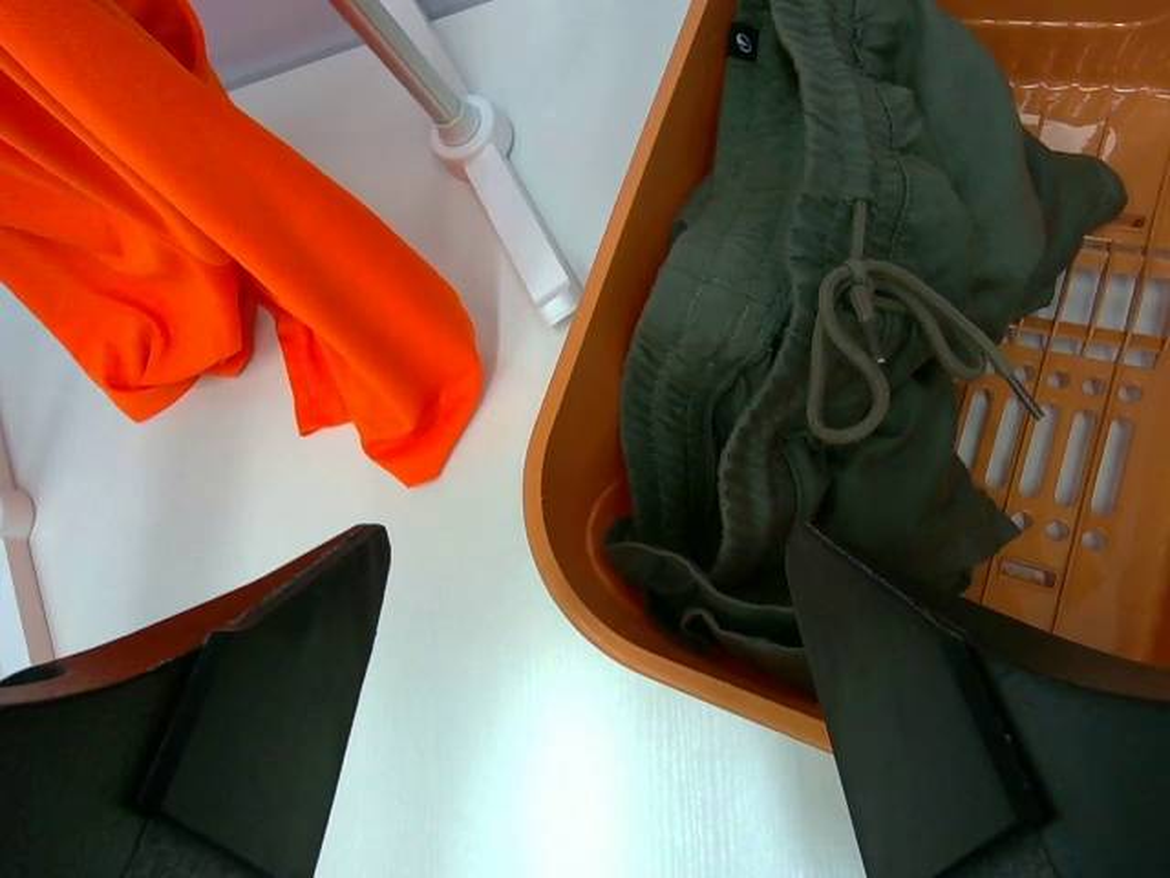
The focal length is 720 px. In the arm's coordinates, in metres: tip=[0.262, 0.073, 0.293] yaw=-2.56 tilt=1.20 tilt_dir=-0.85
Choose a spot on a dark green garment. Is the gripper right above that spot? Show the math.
Dark green garment: pixel (871, 114)
Where the gripper would land: (708, 598)
Gap right in the image ~ 0.081 m
Gap up in the image ~ 0.186 m
Image right, in the arm's axes = (cos(yaw), sin(yaw)) = (cos(-2.56), sin(-2.56)) = (-0.836, -0.549)
Image up, in the arm's axes = (-sin(yaw), cos(yaw)) = (0.549, -0.836)
Move = gap right * image right + gap up * image up = 0.081 * (-0.836, -0.549) + 0.186 * (0.549, -0.836) = (0.034, -0.200) m
Target = tip + move = (0.262, 0.073) + (0.034, -0.200) = (0.296, -0.127) m
Distance to move = sqrt(0.034**2 + (-0.200)**2) = 0.203 m
Lined up (within 0.02 m)? 0.203 >= 0.02, so no
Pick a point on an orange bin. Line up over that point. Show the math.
Orange bin: pixel (1074, 474)
Where the gripper would land: (708, 598)
Gap right in the image ~ 0.163 m
Gap up in the image ~ 0.065 m
Image right, in the arm's axes = (cos(yaw), sin(yaw)) = (cos(-2.56), sin(-2.56)) = (-0.836, -0.549)
Image up, in the arm's axes = (-sin(yaw), cos(yaw)) = (0.549, -0.836)
Move = gap right * image right + gap up * image up = 0.163 * (-0.836, -0.549) + 0.065 * (0.549, -0.836) = (-0.101, -0.144) m
Target = tip + move = (0.262, 0.073) + (-0.101, -0.144) = (0.161, -0.071) m
Distance to move = sqrt((-0.101)**2 + (-0.144)**2) = 0.176 m
Lined up already (within 0.02 m)? 0.176 >= 0.02, so no
